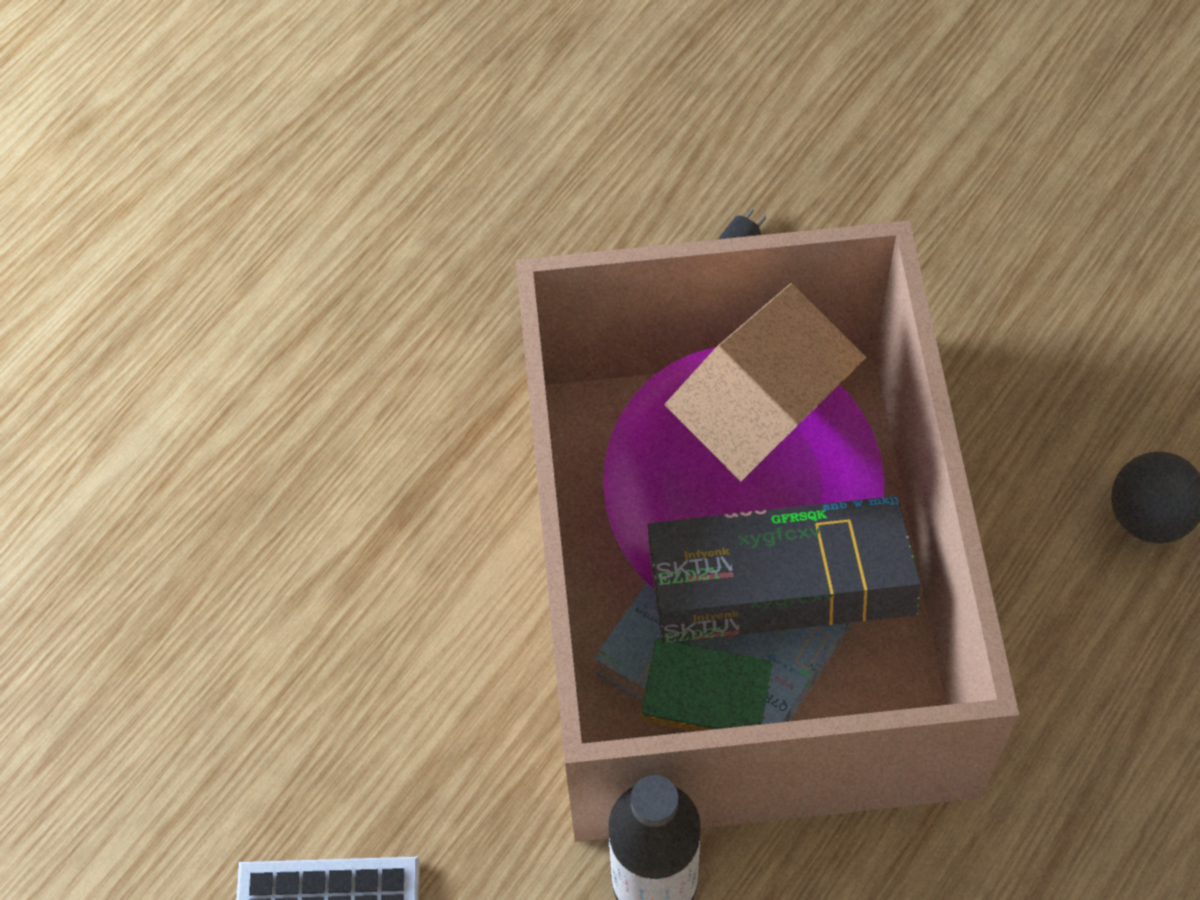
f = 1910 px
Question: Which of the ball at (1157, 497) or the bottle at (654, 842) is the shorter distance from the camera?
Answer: bottle

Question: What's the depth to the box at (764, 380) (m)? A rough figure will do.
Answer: 1.3

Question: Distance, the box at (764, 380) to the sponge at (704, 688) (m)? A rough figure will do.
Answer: 0.2

